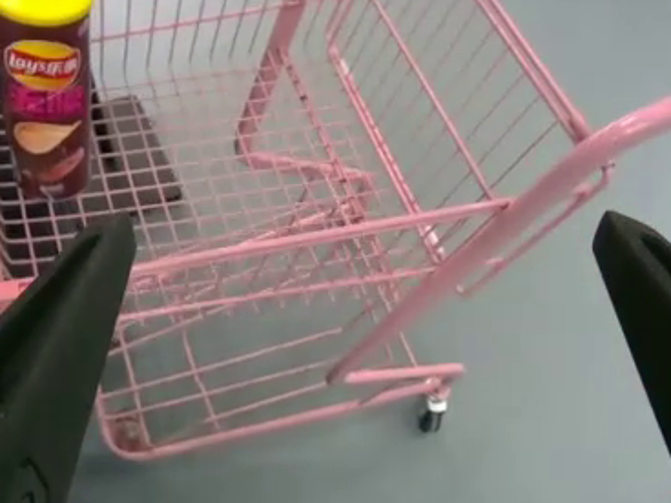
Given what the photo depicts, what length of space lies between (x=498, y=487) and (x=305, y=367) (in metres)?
0.41

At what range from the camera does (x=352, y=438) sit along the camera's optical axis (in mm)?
1074

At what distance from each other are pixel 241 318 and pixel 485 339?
49.2 cm

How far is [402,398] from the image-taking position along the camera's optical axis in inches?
44.25

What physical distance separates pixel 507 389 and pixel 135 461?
0.70m

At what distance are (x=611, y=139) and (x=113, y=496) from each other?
0.93 metres

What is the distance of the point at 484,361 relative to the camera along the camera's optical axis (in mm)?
1189

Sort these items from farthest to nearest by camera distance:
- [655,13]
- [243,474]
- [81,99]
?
[655,13] > [243,474] > [81,99]

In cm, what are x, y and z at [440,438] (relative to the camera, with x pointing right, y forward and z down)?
(19.2, 110.3, 34.6)

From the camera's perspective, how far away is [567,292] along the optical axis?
129.3 centimetres

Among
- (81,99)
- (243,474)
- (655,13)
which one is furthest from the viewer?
(655,13)

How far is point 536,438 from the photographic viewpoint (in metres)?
1.14

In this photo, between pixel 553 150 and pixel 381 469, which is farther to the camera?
pixel 553 150

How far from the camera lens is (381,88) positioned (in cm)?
153.6

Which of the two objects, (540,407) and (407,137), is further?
(407,137)

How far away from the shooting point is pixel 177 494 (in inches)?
38.83

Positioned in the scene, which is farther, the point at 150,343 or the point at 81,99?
the point at 150,343

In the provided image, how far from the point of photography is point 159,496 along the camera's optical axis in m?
0.98

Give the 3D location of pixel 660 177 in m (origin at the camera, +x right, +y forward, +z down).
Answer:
(0.839, 1.565, -0.190)

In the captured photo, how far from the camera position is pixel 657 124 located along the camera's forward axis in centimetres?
39.3

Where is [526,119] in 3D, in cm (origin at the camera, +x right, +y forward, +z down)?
(49.3, 156.3, -34.2)

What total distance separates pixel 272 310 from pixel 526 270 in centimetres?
55.8

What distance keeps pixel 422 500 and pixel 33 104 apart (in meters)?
0.90
